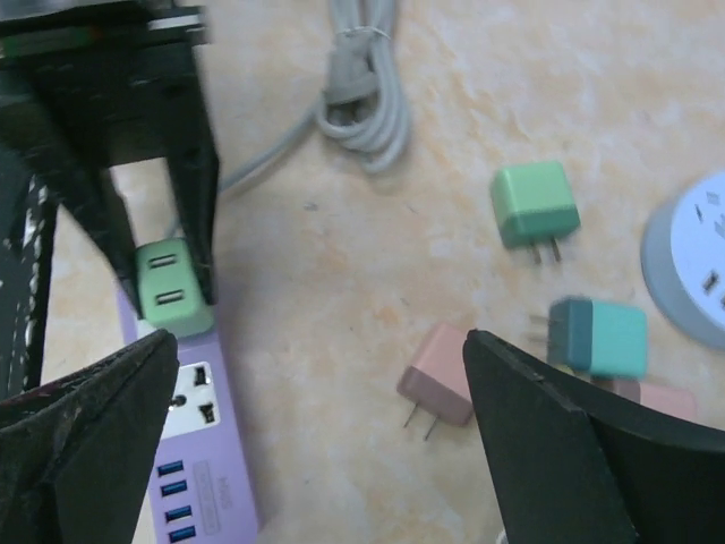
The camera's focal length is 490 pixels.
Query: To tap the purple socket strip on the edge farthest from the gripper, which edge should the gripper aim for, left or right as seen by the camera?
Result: Left
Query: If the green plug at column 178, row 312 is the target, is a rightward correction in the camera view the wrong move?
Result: Yes
